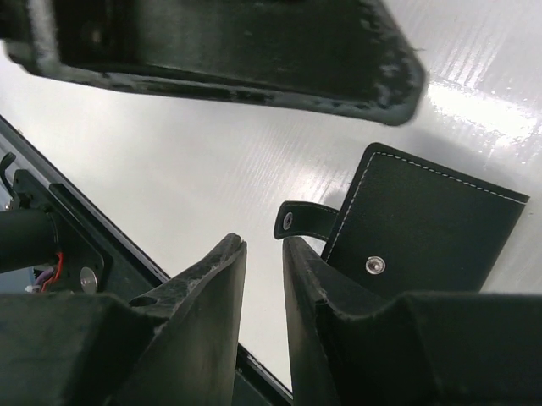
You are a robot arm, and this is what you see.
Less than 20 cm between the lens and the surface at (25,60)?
Yep
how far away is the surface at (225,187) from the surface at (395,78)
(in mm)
182 mm
